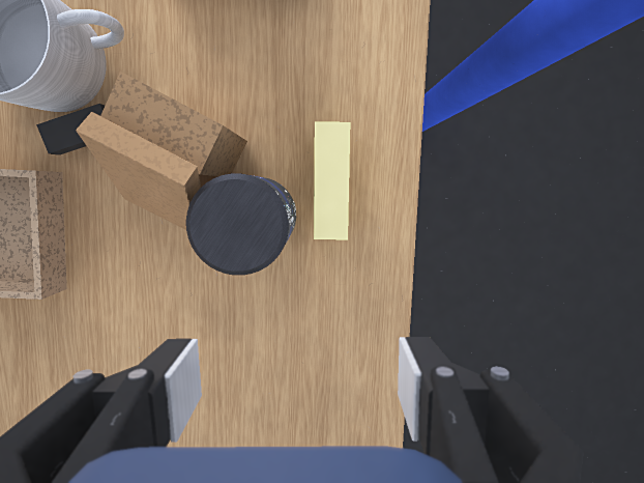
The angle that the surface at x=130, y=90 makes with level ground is 0 degrees.
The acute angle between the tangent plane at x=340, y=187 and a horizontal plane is 0 degrees.
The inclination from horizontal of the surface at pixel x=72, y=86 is 88 degrees.
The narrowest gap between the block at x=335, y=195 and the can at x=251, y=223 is 1.8 centimeters.
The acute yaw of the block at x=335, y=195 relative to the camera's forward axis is 5 degrees.
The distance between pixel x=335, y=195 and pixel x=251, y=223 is 8.6 centimeters.
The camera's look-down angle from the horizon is 82 degrees.
